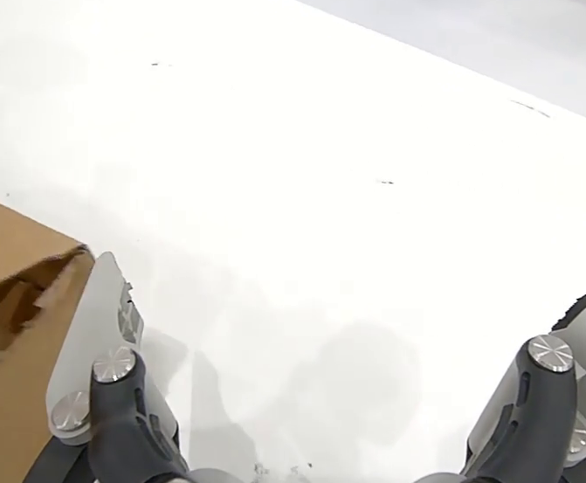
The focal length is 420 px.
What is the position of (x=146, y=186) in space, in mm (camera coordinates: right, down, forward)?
(-81, -28, 238)

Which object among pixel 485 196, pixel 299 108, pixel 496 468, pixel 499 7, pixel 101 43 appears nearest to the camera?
pixel 496 468

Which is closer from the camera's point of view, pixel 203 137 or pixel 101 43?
pixel 203 137

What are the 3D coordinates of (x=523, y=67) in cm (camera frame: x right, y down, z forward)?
(81.3, -62.3, 141.9)

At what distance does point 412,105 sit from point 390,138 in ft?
0.132

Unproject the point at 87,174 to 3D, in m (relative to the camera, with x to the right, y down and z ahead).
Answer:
(-0.113, -0.035, 0.241)

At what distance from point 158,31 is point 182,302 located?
22.0 centimetres

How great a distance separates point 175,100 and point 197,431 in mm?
197

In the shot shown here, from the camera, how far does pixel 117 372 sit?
0.284 ft

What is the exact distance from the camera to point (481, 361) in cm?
19.1

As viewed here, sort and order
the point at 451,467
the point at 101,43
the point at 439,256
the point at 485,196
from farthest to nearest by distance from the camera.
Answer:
the point at 101,43, the point at 485,196, the point at 439,256, the point at 451,467

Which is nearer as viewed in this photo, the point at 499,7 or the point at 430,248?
the point at 430,248

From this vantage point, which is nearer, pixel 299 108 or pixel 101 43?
pixel 299 108

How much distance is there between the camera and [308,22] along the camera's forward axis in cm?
33.5

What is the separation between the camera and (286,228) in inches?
8.95

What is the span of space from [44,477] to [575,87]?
5.782 ft

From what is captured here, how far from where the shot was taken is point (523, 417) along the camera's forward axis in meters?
0.064

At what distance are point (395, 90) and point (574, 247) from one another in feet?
0.524

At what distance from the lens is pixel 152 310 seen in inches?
7.88

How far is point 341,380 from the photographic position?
18.5cm

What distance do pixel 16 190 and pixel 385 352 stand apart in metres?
0.204

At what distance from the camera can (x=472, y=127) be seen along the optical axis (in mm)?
279

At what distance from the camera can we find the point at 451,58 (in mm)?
1417
